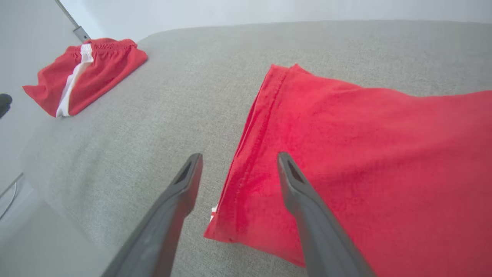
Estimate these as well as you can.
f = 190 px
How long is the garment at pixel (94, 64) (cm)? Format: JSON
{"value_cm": 20.0}
